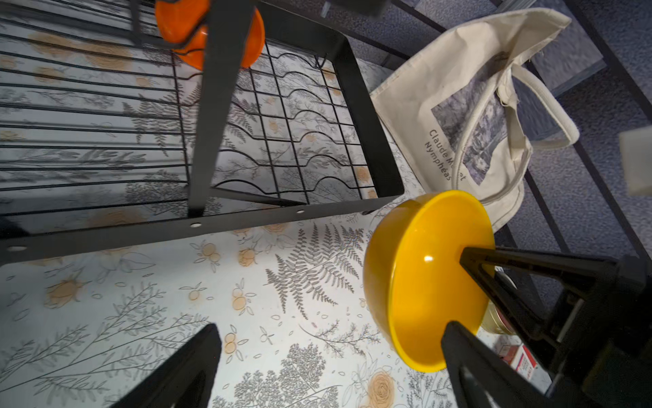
### Do you know how far the fingertips are from the yellow bowl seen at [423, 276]? [cm] Just the number.
12.2

